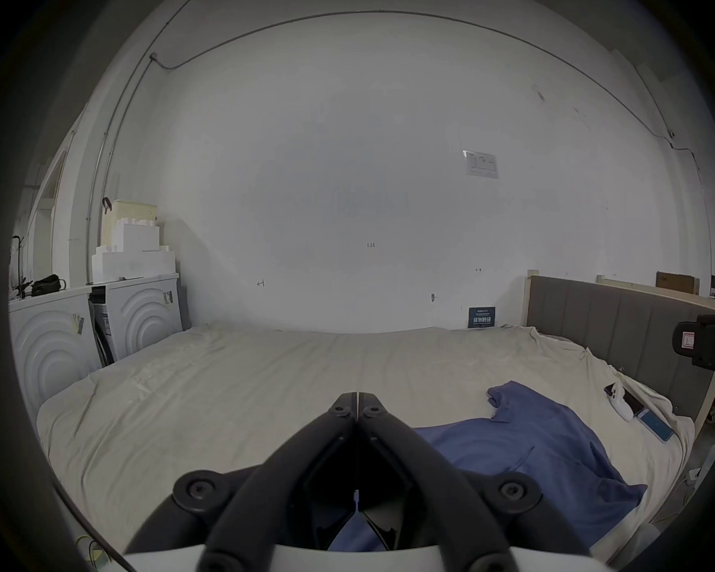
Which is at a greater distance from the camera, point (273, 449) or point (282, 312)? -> point (282, 312)
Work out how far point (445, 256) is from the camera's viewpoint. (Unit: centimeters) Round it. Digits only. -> 117
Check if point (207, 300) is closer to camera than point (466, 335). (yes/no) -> No.
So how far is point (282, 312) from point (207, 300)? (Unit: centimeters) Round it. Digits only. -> 55
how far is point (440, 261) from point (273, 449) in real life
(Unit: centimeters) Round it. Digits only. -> 112
